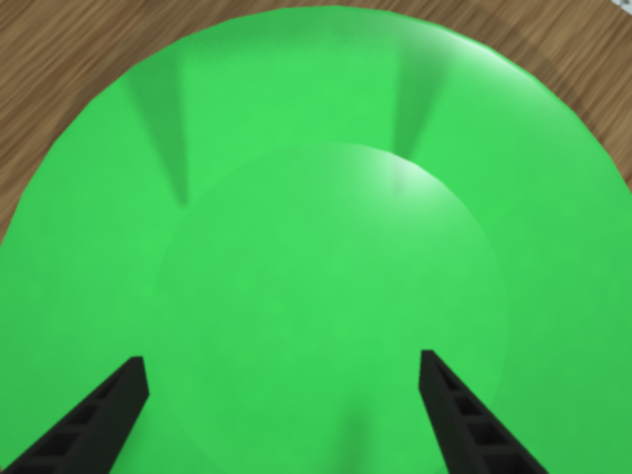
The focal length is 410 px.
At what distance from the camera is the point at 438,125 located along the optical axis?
0.19 metres

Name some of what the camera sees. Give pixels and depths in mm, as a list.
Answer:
- plate (323,255): 182 mm

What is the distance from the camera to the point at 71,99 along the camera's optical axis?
0.640ft

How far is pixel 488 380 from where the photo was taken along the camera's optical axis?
175mm

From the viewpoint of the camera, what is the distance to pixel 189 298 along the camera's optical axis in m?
0.18

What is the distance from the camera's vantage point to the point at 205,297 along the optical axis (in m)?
0.18

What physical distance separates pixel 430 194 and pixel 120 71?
6.21 inches

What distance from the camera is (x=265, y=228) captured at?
0.601 feet

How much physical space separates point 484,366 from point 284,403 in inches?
3.38

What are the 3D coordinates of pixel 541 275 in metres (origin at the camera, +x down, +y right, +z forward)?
(0.016, 0.097, 0.178)

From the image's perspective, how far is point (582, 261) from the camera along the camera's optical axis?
174 millimetres

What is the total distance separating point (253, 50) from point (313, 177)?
0.202 ft

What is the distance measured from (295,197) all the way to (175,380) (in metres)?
0.09

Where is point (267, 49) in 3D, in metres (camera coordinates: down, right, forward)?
(-0.083, -0.022, 0.183)

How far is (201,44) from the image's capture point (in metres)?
0.18
